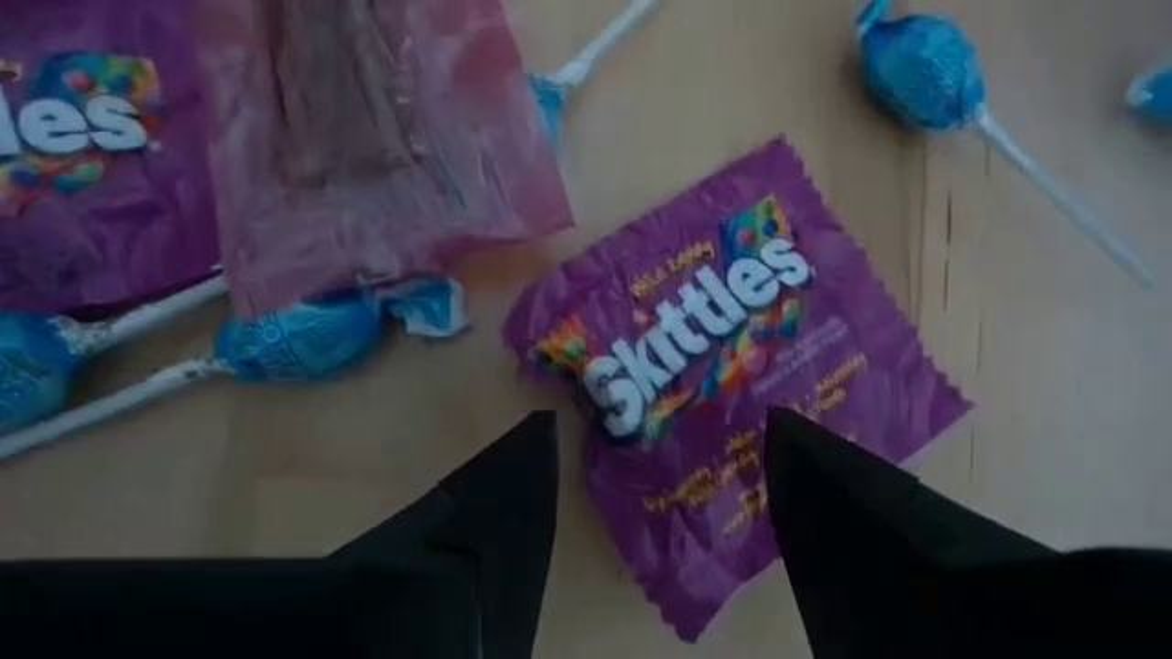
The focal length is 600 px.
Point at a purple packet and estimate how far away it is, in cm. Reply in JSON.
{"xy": [718, 317], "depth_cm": 11.8}
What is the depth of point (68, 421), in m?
0.10
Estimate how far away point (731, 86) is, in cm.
13.3
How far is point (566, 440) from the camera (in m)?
0.12
